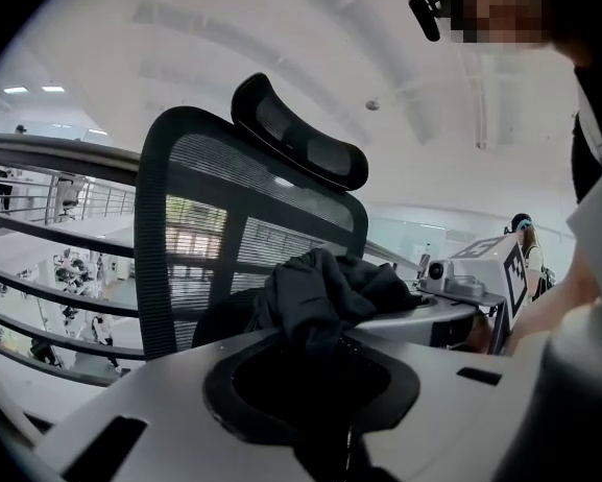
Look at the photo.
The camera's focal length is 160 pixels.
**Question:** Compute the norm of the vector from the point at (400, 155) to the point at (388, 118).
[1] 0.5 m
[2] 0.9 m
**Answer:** [2]

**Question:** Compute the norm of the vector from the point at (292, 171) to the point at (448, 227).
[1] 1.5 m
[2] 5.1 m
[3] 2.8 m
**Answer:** [2]

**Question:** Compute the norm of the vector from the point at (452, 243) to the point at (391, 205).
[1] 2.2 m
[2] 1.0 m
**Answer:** [1]

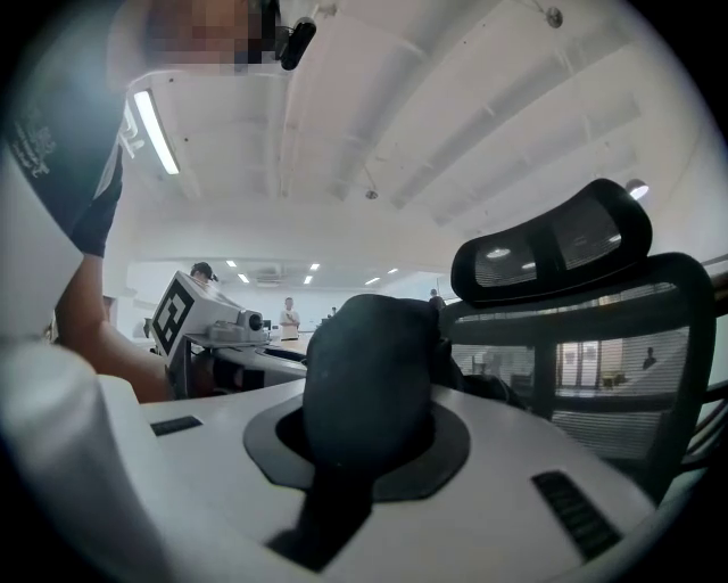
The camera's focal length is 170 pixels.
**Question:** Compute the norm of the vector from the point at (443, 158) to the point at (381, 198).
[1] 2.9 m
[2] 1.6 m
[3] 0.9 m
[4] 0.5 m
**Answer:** [2]

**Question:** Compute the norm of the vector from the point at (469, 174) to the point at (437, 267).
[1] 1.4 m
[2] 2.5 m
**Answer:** [2]

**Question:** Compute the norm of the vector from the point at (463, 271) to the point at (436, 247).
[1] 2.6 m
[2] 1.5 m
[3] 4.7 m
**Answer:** [3]

